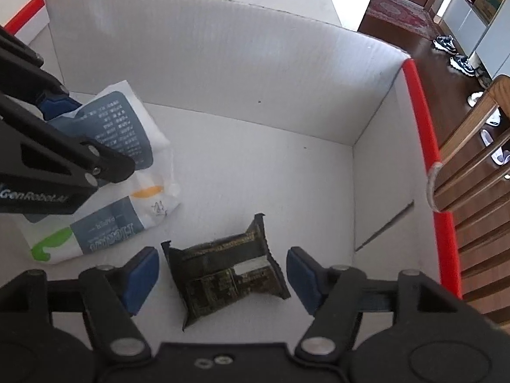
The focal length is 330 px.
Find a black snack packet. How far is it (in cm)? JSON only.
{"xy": [215, 274], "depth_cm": 17.6}
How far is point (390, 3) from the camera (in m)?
2.096
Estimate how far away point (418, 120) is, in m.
0.162
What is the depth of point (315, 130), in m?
0.266
